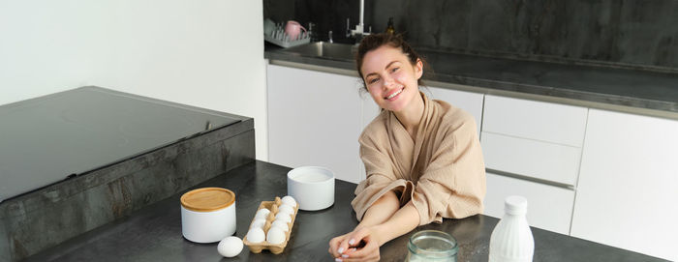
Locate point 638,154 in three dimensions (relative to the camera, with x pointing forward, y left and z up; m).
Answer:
(2.25, -1.10, -0.09)

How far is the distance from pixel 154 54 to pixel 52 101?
524 millimetres

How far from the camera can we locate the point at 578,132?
2.34 meters

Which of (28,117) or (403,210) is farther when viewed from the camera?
(28,117)

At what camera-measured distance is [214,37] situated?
261 cm

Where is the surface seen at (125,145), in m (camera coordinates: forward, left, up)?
(1.46, 0.51, -0.03)

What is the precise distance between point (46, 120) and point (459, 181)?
43.9 inches

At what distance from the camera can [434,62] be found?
2.82 metres

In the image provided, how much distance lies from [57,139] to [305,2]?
6.86ft

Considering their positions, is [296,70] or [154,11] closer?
[154,11]

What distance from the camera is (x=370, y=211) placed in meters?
1.33

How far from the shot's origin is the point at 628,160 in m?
2.27

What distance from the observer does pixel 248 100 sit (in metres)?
2.93

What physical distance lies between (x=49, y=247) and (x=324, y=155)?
1.85 metres

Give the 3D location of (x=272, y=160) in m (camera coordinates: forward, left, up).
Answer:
(3.18, 0.35, -0.16)

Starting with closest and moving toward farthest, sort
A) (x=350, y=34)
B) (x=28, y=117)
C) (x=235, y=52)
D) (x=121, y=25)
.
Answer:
(x=28, y=117)
(x=121, y=25)
(x=235, y=52)
(x=350, y=34)

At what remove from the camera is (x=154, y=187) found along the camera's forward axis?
144 cm

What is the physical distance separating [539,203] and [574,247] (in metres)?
1.30

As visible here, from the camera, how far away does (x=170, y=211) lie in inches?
55.2

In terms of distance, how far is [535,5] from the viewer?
9.21ft

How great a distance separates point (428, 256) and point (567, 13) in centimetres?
214

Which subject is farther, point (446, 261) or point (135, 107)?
point (135, 107)

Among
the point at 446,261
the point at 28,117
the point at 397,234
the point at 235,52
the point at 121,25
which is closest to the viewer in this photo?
the point at 446,261
